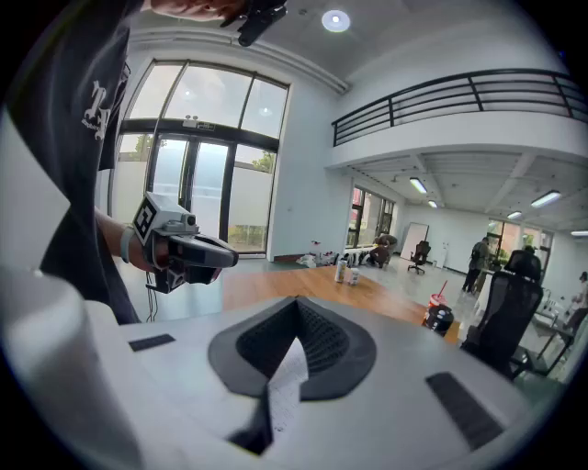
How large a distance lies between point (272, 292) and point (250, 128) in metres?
3.305

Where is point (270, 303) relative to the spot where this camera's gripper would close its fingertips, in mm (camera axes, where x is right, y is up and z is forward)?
(-12, -3, -11)

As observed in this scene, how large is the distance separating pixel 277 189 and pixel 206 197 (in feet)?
4.909

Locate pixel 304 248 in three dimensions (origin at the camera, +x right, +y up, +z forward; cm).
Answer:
(20.2, -47.7, 339.2)

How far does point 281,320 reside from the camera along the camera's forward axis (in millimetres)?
86

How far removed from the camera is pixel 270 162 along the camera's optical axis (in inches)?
118.15

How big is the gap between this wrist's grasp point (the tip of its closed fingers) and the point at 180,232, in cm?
20.7

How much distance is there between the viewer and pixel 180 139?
1.984m

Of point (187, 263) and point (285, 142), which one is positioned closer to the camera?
point (187, 263)

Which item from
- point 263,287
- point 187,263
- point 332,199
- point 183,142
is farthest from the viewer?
point 332,199

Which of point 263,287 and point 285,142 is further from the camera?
point 285,142

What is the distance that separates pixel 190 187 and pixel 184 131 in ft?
3.834

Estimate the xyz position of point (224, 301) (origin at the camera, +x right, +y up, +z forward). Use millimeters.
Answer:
(-326, -331, 546)

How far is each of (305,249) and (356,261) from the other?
1.902 m

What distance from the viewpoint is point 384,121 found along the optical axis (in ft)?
6.634

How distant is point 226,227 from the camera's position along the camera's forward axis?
278.2 cm

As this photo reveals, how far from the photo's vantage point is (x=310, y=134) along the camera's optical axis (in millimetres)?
2971

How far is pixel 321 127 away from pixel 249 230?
3.160 metres

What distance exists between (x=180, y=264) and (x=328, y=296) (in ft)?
2.355

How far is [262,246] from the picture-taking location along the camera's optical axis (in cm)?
327.3

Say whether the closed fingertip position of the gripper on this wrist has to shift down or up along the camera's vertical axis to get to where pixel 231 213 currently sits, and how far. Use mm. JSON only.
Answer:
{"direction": "up", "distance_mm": 390}

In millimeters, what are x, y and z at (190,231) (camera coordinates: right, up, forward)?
(-190, -5, 213)

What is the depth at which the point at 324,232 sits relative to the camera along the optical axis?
3601 millimetres

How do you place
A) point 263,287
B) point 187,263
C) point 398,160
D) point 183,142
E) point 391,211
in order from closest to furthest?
point 187,263 → point 263,287 → point 183,142 → point 398,160 → point 391,211

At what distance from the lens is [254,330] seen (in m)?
0.061

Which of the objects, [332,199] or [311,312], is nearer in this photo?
[311,312]

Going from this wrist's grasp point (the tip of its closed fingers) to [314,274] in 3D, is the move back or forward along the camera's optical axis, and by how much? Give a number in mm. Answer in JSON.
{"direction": "forward", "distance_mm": 879}
